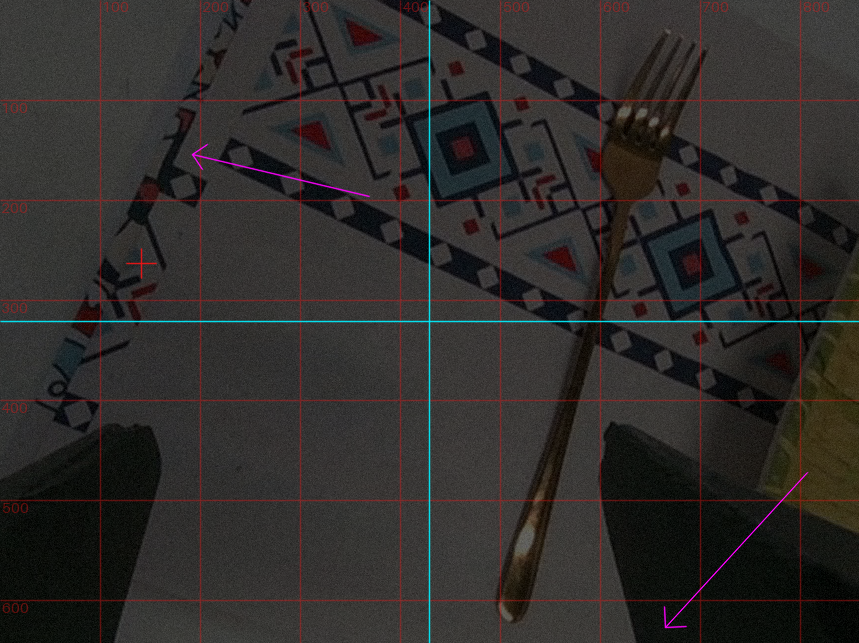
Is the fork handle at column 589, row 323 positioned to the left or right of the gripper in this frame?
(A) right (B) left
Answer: (A)
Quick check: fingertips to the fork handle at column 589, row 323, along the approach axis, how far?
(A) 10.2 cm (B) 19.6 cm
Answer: (A)
